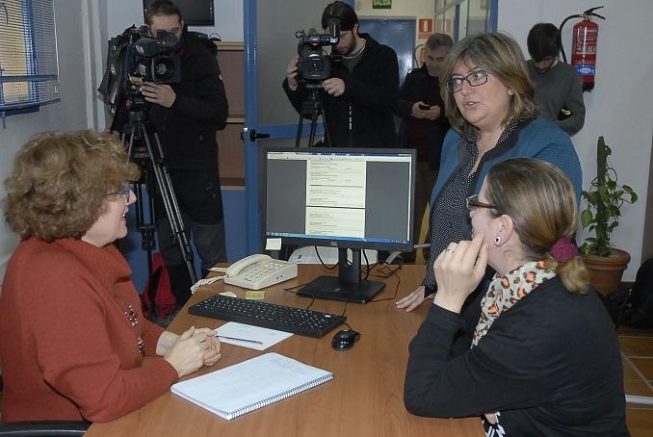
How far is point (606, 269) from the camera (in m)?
4.094
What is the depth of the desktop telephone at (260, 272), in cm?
215.0
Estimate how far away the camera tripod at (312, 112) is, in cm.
312.1
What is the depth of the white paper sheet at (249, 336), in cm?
167.4
